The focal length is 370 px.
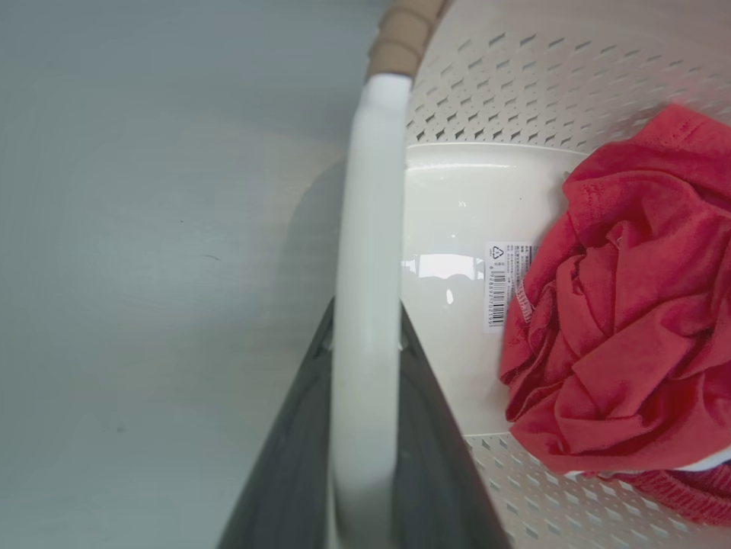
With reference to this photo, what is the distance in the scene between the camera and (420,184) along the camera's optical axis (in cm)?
21.3

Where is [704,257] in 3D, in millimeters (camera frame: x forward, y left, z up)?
(169, -158, 8)

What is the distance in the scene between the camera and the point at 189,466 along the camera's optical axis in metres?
0.212

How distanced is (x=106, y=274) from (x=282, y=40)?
0.161 m

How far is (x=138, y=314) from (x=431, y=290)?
16.5 centimetres

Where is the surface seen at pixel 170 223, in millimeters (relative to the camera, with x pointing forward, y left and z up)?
(202, 106, 28)

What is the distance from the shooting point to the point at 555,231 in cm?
21.4

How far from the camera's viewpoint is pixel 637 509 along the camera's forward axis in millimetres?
176

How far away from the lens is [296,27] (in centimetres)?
21.1

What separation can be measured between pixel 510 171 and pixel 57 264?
0.254 m

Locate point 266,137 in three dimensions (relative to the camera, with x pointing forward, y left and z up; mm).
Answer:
(211, 55, 77)

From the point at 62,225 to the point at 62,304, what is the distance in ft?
0.137

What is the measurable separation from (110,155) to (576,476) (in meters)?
0.301

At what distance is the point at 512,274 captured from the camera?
0.221m

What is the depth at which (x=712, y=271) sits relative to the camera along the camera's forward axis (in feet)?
0.554

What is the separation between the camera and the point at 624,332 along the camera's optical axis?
0.173 metres

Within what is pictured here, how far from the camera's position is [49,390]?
19.1cm

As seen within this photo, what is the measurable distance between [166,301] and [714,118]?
0.306m
